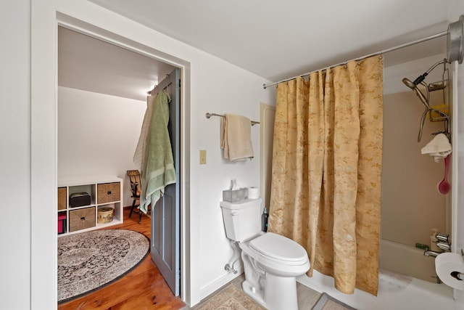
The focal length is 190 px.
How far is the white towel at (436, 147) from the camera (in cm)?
124.2
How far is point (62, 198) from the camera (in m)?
2.791
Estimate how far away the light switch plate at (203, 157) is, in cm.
163.4
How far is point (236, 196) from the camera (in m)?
1.792
